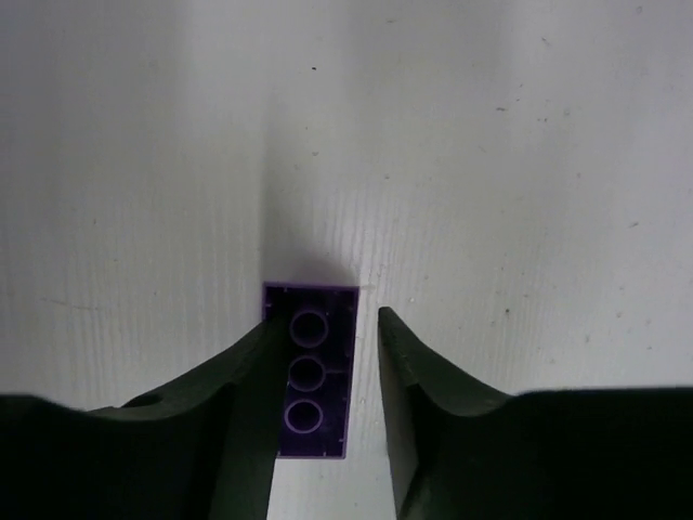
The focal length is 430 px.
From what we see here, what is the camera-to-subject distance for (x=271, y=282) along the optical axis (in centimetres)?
15.9

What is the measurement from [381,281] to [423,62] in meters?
0.083

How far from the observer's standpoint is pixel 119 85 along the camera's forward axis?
134mm

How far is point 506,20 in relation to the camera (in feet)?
0.523

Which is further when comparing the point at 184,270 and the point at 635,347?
the point at 635,347

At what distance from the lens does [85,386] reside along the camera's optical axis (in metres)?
0.150

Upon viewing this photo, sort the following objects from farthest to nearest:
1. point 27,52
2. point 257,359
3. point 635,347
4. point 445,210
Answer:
point 635,347, point 445,210, point 27,52, point 257,359

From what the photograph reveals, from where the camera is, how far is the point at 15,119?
12.9 centimetres

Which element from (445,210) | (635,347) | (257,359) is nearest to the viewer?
(257,359)

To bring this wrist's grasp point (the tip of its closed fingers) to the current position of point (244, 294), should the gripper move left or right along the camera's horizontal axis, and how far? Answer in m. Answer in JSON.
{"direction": "left", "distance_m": 0.033}

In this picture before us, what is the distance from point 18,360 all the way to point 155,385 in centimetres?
4.4

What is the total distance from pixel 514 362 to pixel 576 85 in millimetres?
121

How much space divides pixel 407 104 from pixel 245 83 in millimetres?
58

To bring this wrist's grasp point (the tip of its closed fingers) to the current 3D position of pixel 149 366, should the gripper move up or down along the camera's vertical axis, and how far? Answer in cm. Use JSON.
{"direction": "down", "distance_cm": 1.8}

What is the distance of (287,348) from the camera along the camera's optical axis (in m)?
0.139

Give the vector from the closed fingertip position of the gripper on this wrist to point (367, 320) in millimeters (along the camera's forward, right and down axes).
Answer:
(22, 13, 4)

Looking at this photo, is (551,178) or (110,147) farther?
(551,178)

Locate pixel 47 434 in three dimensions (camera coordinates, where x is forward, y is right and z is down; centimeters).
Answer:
(3.5, -2.5, 1.4)

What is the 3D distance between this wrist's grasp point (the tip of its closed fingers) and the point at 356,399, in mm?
48

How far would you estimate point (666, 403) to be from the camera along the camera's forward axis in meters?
0.033

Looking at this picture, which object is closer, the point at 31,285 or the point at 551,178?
the point at 31,285

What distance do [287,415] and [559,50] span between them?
0.564 feet

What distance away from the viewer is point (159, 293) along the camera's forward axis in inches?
5.91

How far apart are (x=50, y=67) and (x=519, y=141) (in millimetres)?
165

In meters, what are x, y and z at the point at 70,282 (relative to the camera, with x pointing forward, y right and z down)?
(0.142, -0.093, 0.006)

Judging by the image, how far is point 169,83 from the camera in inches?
5.39

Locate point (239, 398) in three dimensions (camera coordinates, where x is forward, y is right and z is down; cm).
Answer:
(8.2, -2.1, 2.6)
